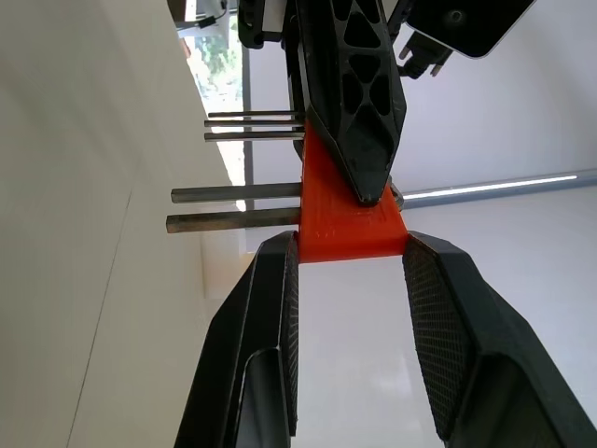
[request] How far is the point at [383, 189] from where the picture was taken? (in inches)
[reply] 3.9
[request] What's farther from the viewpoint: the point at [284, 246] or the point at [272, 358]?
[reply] point at [284, 246]
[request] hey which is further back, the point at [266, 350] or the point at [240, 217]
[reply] point at [240, 217]
